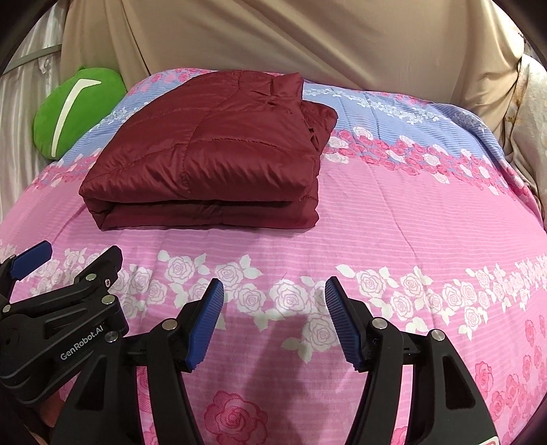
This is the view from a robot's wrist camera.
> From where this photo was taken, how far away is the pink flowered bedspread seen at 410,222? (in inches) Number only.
8.0
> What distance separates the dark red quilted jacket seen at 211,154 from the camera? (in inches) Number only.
5.4
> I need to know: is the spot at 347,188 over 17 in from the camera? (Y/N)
N
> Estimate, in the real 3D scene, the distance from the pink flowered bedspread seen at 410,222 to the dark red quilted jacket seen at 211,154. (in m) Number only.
0.211
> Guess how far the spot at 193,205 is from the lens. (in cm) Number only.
15.9
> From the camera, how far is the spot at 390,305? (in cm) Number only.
14.0
